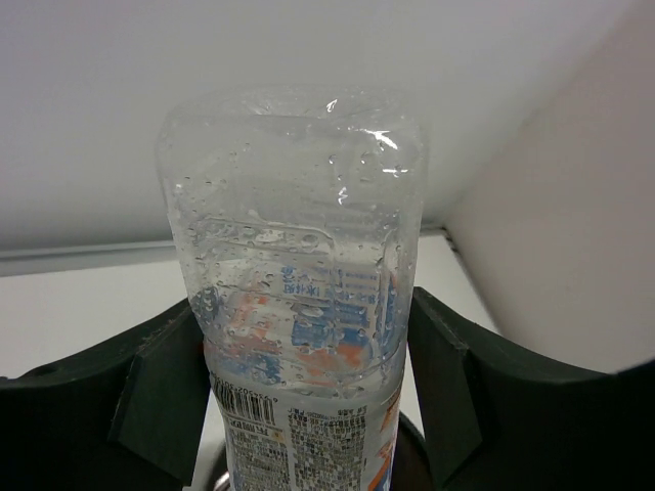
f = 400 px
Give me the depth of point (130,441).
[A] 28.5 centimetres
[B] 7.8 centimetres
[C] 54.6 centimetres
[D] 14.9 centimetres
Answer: B
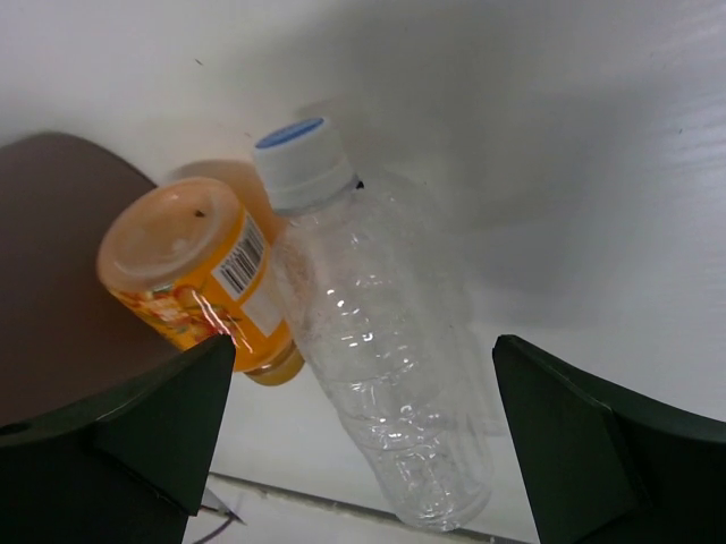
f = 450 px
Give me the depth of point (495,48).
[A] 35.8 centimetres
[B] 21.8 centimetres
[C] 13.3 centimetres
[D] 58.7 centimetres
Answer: C
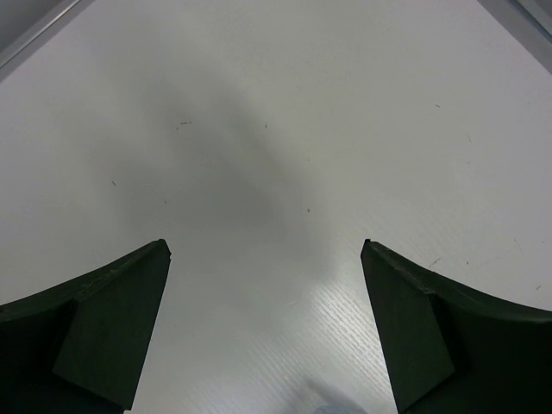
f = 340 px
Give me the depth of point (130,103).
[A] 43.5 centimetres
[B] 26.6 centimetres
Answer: B
